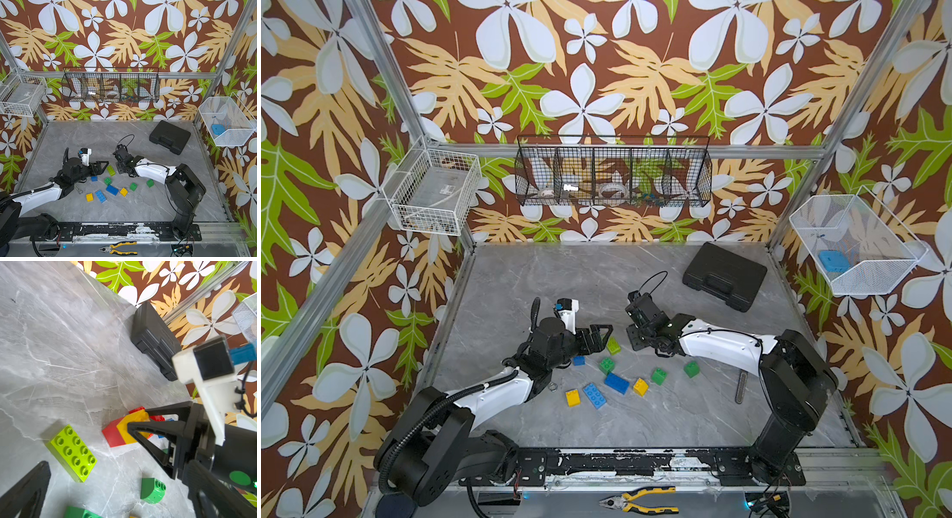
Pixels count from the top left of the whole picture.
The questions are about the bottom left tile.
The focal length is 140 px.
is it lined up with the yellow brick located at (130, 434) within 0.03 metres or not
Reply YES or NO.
NO
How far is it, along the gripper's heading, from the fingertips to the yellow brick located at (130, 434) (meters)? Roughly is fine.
0.10
